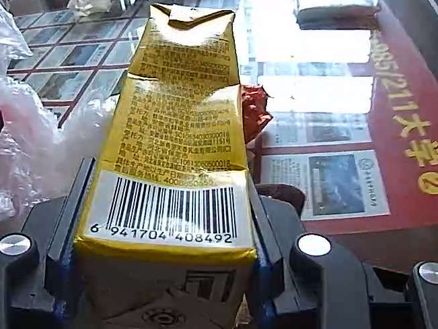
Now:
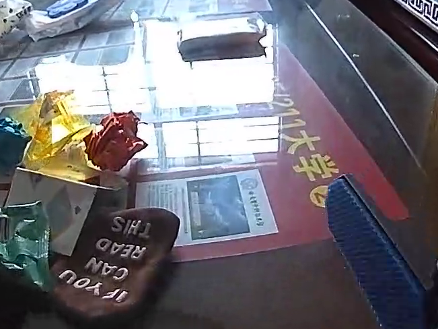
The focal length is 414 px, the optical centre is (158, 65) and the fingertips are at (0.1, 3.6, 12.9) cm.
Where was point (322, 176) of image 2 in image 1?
[430, 162]
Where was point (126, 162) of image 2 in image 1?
[255, 136]
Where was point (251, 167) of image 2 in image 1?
[368, 147]
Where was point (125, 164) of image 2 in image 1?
[254, 137]
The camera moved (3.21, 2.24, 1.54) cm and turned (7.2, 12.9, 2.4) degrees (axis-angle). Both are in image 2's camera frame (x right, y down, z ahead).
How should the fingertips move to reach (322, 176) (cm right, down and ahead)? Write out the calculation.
In image 1: (430, 162)
Lens distortion: too large to triangulate
Depth: about 28.8 cm
Right of the camera: about 12.4 cm
Down from the camera: about 8.4 cm
Offset = (right, down, depth) - fingertips = (12.4, 8.4, 28.8) - (0.1, 3.6, 12.9) = (12.3, 4.8, 15.9) cm
Would the fingertips close on that exact spot? no
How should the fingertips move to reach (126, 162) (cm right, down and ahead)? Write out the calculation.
In image 1: (255, 136)
Lens distortion: too large to triangulate
Depth: about 30.9 cm
Right of the camera: about -2.4 cm
Down from the camera: about 7.4 cm
Offset = (right, down, depth) - fingertips = (-2.4, 7.4, 30.9) - (0.1, 3.6, 12.9) = (-2.5, 3.8, 18.0) cm
Would the fingertips close on that exact spot? no
